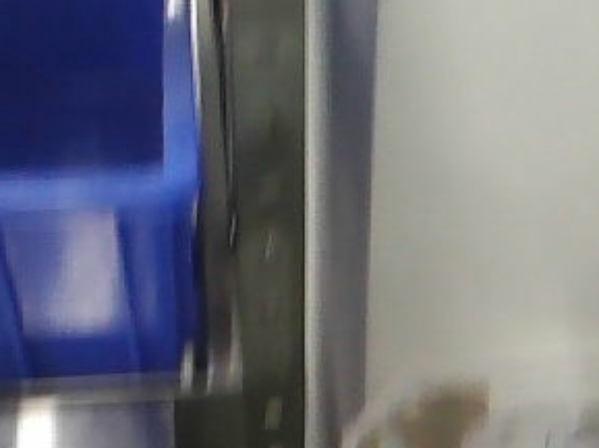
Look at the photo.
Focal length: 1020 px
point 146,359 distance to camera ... 60 centimeters
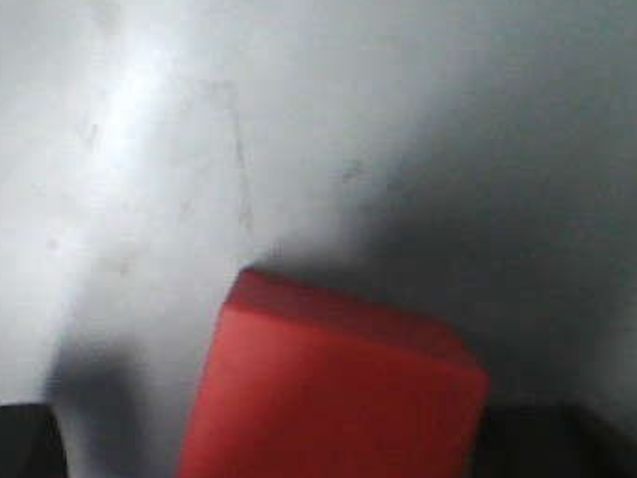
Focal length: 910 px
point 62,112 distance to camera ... 14 centimeters
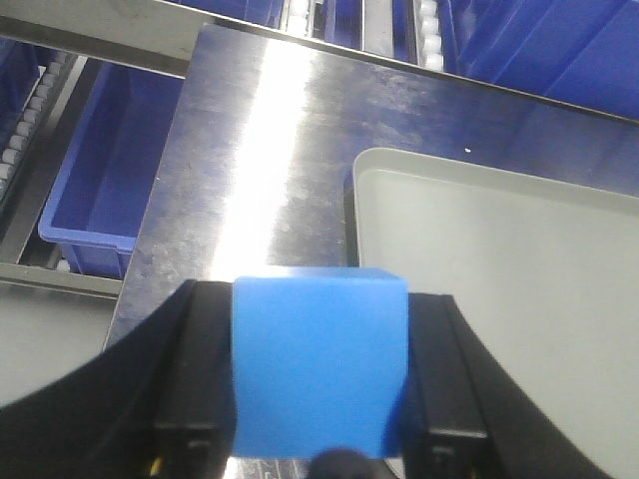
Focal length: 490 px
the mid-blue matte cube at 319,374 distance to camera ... 10 centimeters
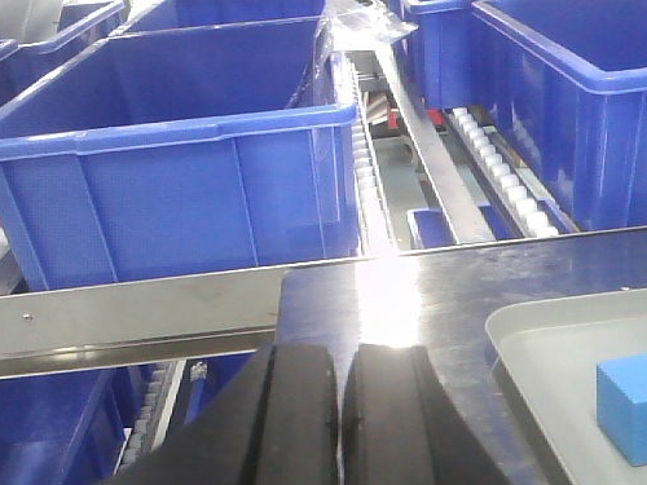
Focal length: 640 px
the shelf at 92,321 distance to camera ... 65 centimeters
